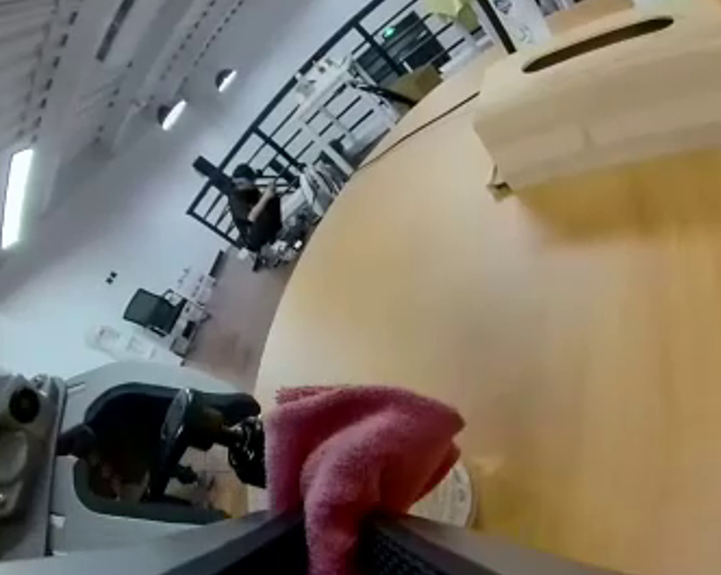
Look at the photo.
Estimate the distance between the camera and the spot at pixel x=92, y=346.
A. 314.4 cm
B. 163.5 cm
A. 314.4 cm
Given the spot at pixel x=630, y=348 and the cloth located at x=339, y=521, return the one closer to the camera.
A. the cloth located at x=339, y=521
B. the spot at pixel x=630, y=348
A. the cloth located at x=339, y=521
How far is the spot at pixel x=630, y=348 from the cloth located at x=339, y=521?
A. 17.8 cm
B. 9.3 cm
A. 17.8 cm
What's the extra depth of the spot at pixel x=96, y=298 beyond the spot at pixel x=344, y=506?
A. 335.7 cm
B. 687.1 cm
A. 335.7 cm
